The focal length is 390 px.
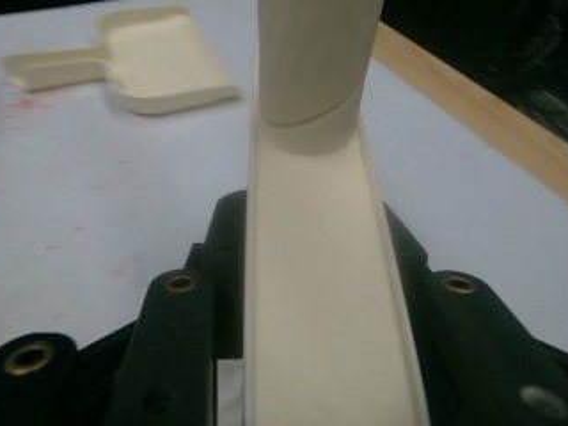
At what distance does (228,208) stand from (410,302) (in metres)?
0.049

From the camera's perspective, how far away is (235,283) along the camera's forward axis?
8.0 centimetres

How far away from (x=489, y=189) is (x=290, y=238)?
256mm

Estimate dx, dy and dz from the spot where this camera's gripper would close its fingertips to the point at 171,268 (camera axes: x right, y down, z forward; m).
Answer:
(-0.070, 0.026, 0.111)

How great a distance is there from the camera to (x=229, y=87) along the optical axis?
322mm

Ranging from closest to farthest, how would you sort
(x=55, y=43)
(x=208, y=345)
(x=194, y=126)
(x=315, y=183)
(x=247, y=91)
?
(x=208, y=345), (x=315, y=183), (x=194, y=126), (x=247, y=91), (x=55, y=43)

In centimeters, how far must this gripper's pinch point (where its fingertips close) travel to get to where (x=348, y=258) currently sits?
3.4

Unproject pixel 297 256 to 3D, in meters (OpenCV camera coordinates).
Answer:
(0.003, 0.009, 0.080)

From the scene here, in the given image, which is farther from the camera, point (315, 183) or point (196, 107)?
point (196, 107)

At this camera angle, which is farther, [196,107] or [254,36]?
[254,36]

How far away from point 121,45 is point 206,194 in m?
0.228

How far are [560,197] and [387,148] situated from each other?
0.128 metres

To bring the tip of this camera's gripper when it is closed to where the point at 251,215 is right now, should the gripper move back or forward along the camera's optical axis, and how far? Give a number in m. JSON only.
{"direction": "back", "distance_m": 0.027}

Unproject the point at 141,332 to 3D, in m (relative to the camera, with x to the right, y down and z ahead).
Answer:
(-0.022, 0.019, 0.060)

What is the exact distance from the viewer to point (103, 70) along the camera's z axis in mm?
334

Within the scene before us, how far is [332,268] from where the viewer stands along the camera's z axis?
7.8cm

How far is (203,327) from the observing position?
0.200 ft

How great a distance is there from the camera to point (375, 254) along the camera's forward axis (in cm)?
8.0

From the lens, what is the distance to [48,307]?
201mm

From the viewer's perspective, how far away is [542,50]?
1558mm

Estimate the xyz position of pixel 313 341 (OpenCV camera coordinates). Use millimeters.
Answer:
(5, 23, 68)

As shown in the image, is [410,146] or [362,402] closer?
[362,402]

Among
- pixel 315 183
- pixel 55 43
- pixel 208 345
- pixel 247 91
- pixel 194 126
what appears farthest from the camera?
pixel 55 43

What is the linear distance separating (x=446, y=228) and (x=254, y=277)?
0.217 m

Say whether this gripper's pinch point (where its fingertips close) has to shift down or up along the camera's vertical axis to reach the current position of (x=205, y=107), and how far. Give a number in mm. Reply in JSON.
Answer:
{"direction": "up", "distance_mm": 97}

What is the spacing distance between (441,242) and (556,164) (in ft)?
0.576

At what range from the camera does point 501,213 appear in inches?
10.81
